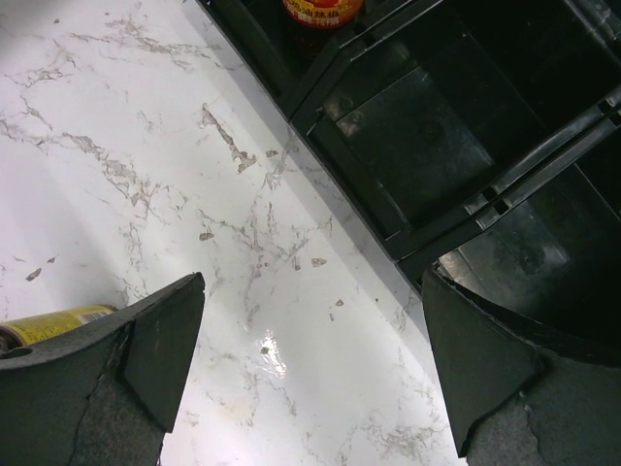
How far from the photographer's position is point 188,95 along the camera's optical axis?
0.295 meters

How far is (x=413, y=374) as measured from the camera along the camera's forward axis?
27.4 cm

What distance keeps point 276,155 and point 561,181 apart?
222 mm

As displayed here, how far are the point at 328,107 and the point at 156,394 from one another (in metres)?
0.204

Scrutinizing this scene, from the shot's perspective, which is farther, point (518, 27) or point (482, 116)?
point (482, 116)

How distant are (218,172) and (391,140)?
0.441 ft

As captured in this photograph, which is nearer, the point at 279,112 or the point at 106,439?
the point at 106,439

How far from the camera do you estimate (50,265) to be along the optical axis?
0.277 meters

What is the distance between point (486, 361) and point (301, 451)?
217mm

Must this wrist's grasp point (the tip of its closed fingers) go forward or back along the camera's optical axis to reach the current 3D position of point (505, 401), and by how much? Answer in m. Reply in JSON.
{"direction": "back", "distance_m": 0.065}

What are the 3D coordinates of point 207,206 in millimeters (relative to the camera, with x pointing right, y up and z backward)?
(-82, 21, -285)

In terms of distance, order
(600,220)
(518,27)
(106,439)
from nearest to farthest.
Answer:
1. (106,439)
2. (518,27)
3. (600,220)

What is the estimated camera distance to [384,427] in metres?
0.269

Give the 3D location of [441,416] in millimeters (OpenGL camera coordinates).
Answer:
(91, -131, -272)

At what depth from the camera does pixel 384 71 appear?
26.5 centimetres

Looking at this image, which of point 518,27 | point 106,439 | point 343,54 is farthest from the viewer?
point 518,27

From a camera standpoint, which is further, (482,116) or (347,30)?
(482,116)

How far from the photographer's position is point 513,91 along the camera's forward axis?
301 mm

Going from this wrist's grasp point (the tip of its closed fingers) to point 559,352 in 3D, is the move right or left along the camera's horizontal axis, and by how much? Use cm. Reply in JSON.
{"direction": "right", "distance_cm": 4.7}

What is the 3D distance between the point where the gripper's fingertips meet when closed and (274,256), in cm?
13.6

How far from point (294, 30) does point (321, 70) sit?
56 mm

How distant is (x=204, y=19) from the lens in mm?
304

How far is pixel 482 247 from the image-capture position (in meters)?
0.285

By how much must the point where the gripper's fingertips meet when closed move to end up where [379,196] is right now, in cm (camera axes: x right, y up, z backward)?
(4.3, 4.3, -9.8)

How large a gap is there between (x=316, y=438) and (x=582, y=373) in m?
0.244

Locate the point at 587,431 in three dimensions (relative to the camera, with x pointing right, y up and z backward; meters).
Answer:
(0.044, -0.032, -0.061)

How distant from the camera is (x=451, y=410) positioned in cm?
11.9
